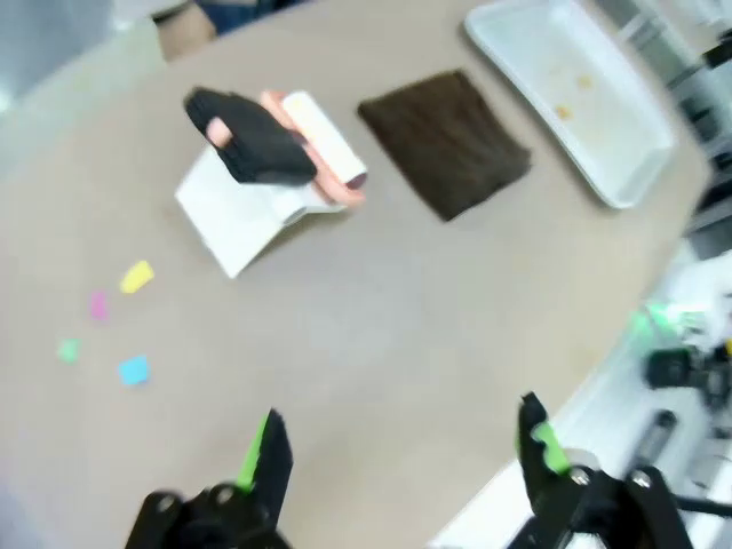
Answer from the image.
How far is the surface at [84, 240] from where the picture was taken, in centimetres? Leave out the unit.
34.1
which is deeper the surface at [108, 311] or the surface at [508, 158]
surface at [508, 158]
Tell which is farther away: the surface at [573, 114] or the surface at [201, 64].
surface at [573, 114]
How far does the surface at [108, 311] sit from the surface at [84, 240], in centimetres? Leave out the unit.
7.7
